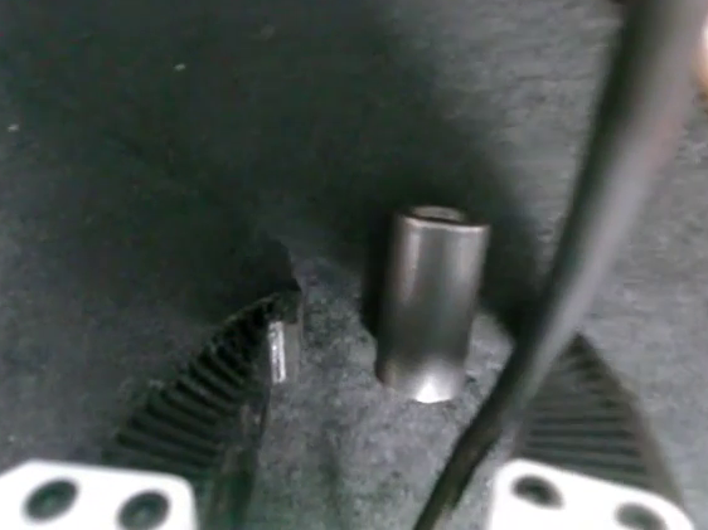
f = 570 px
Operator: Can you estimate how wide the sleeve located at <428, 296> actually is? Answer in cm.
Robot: 1.6 cm
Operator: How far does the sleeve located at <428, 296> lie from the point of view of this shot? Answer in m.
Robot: 0.096 m
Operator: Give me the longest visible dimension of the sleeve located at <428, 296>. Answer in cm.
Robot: 3.4 cm
